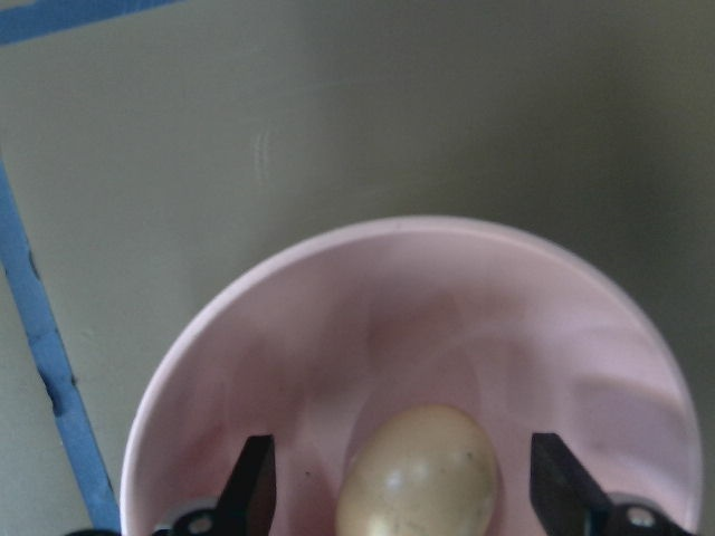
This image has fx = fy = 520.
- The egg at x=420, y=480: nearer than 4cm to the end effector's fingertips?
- yes
